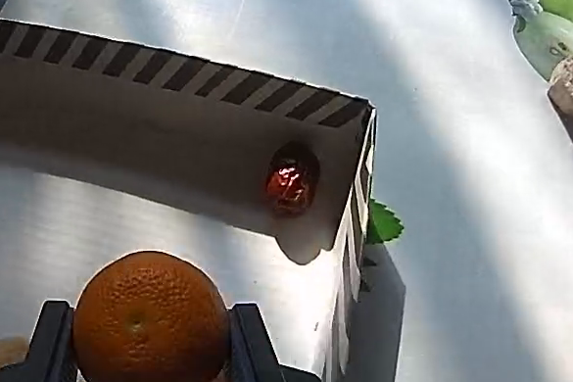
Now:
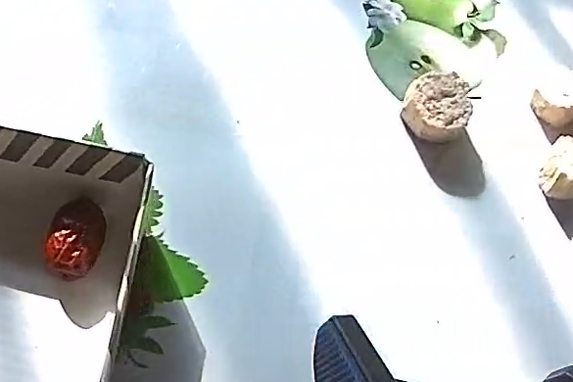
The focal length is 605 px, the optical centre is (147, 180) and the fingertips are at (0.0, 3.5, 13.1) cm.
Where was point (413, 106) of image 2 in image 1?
[561, 84]
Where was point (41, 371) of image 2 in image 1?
[261, 305]
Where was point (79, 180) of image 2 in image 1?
[296, 125]
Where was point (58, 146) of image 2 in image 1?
[287, 88]
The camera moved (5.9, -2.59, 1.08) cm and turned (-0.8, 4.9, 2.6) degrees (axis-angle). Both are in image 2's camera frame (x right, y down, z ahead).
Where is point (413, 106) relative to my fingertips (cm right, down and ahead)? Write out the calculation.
In image 1: (561, 84)
Lens distortion: too large to triangulate
Depth by eye ≈ 23.3 cm
Right of the camera ≈ 11.0 cm
Down from the camera ≈ -3.1 cm
Offset = (right, down, depth) - fingertips = (11.0, -3.1, 23.3) - (0.0, 3.5, 13.1) = (11.0, -6.6, 10.2) cm
If I closed now, would that point be between the fingertips? no
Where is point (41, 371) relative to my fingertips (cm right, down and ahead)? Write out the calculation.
In image 1: (261, 305)
Lens distortion: small
With the camera's turn undone = (261, 305) rotated by (0.8, -4.9, -2.6) degrees = (213, 291)
Shift in x = 213 - 41 = 172 px
Pixels from centre = 213 - 147 = 66 px
Depth = (focal length · move right - pixels from centre · move ahead) / shift = (605 · 5.9 - 66 · 1.08) / 172 = (3569.5 - 71.28) / 172 = 3498.22 / 172 = 20.3 cm
Right of the camera ≈ -3.7 cm
Down from the camera ≈ 6.7 cm
Offset = (right, down, depth) - fingertips = (-3.7, 6.7, 20.3) - (0.0, 3.5, 13.1) = (-3.7, 3.2, 7.2) cm
If I closed now, would that point be between the fingertips? no
